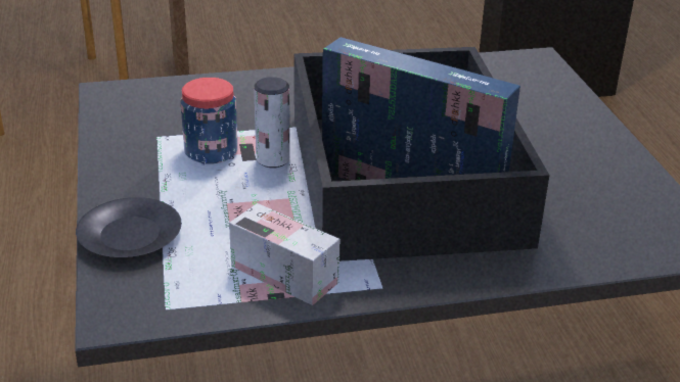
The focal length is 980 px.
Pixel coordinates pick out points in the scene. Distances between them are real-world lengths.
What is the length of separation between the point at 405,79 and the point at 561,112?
451mm

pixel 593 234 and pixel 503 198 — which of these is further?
pixel 593 234

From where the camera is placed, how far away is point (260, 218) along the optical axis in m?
1.275

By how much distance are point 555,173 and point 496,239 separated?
241mm

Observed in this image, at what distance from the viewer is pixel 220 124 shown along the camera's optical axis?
1483 mm

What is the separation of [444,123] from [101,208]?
49.6 centimetres

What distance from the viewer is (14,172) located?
266.7 cm

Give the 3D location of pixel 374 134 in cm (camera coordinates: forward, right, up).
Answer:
(141.6, 5.0, 8.2)

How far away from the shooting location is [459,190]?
128.2 cm

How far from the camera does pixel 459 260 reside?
52.22 inches

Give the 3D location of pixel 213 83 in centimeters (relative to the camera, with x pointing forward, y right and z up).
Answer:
(150.5, -19.4, 16.6)

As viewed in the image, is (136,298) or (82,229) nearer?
(136,298)

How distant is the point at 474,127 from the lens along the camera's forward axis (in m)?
1.319

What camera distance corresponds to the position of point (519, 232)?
1334 millimetres

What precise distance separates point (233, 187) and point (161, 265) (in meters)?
0.208

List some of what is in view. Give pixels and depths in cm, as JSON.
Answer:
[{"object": "jar", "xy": [209, 121], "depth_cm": 147.4}, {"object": "box", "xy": [411, 115], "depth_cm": 136.6}, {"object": "plate", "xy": [128, 227], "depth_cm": 136.9}]

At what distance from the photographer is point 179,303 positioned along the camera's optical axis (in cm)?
123.9

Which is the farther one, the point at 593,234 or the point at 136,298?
the point at 593,234
